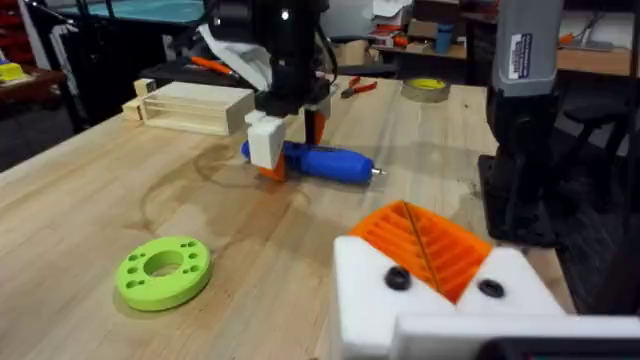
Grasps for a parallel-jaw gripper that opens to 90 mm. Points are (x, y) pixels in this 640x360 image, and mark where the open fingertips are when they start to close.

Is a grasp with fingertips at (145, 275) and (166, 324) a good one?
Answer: No

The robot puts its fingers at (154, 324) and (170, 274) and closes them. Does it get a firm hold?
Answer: Yes

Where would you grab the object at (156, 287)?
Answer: [[164, 274], [210, 301]]

